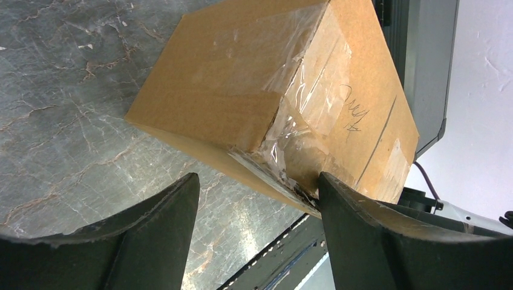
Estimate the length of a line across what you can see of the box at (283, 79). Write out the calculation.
True size ~ 23.6 cm
Edge pixels: (178, 25), (415, 148)
Size in the image = sqrt((415 - 178)**2 + (148 - 25)**2) = 267 px
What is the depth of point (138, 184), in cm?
23.0
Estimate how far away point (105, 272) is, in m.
0.060
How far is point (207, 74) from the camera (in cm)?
15.3
